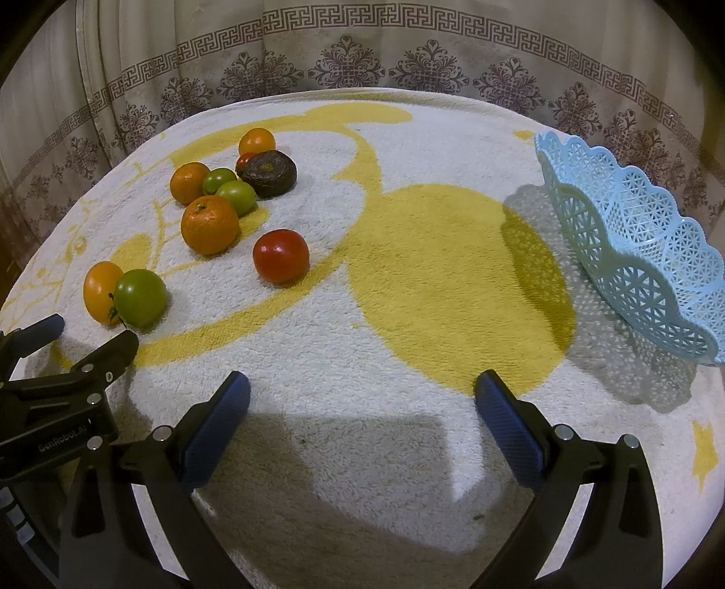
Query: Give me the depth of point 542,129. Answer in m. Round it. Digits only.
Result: 0.28
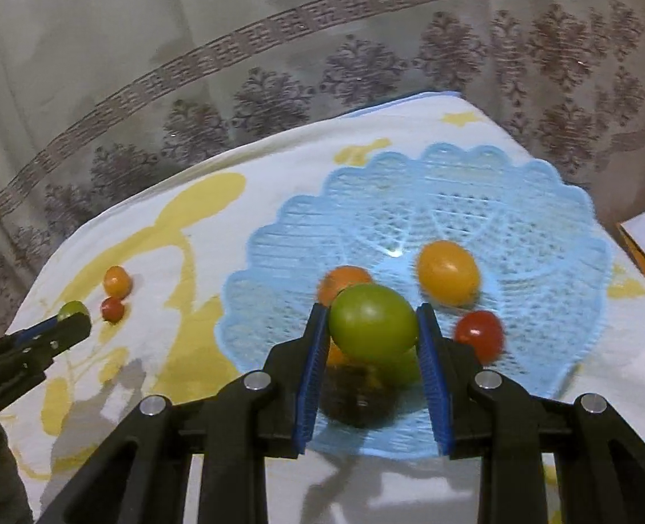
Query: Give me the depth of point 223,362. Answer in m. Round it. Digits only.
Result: 0.25
